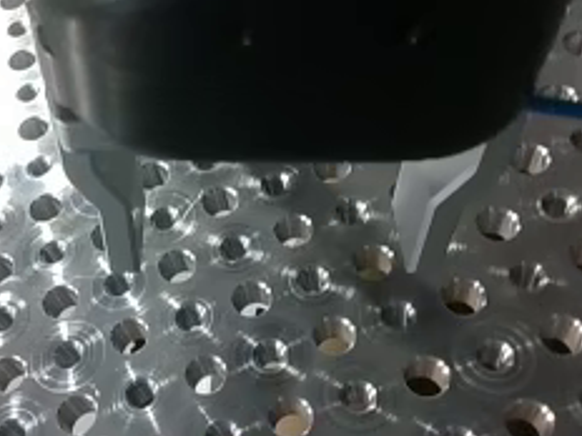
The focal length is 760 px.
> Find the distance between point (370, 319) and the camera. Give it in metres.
Around 0.164 meters
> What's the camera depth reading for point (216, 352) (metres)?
Around 0.163 meters
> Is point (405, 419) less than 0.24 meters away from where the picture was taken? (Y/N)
Y
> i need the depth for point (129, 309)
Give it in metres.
Around 0.170 meters
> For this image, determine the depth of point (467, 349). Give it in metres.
Around 0.159 meters
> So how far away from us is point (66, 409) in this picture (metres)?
Around 0.159 meters
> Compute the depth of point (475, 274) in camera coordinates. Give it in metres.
Around 0.168 meters
